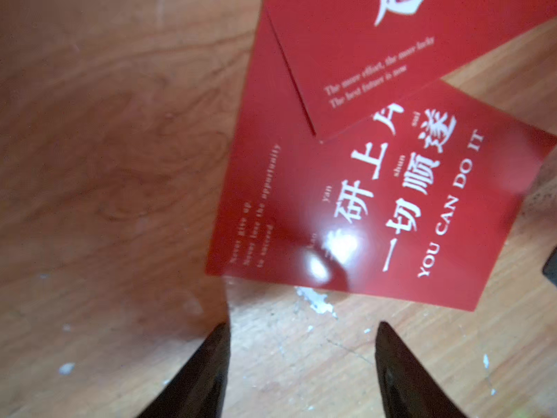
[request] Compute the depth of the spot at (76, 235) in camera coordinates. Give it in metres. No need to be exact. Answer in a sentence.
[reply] From the lens, the spot at (76, 235) is about 0.08 metres away.
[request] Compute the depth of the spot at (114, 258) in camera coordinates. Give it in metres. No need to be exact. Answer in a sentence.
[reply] From the lens, the spot at (114, 258) is about 0.08 metres away.
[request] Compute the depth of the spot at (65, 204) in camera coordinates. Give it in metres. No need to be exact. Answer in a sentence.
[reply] From the lens, the spot at (65, 204) is about 0.08 metres away.
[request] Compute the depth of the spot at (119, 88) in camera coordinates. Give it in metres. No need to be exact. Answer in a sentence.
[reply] From the lens, the spot at (119, 88) is about 0.07 metres away.
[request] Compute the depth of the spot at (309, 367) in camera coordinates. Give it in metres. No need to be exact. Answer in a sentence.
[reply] From the lens, the spot at (309, 367) is about 0.11 metres away.
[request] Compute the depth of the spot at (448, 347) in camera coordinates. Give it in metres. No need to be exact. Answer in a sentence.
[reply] From the lens, the spot at (448, 347) is about 0.13 metres away.
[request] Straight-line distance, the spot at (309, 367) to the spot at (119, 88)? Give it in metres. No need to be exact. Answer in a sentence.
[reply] The estimated distance from the spot at (119, 88) to the spot at (309, 367) is 0.13 metres.
